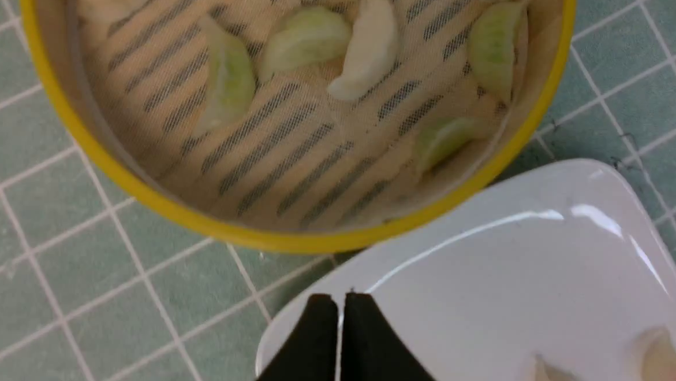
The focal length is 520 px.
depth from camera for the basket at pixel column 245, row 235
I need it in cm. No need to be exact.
~22 cm
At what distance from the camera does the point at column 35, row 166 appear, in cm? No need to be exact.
~29 cm
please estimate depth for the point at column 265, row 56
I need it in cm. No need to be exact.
~27 cm
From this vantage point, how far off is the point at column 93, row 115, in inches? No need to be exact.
~10 in
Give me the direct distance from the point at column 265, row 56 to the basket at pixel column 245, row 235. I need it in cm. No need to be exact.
~10 cm
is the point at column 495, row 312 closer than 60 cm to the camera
yes
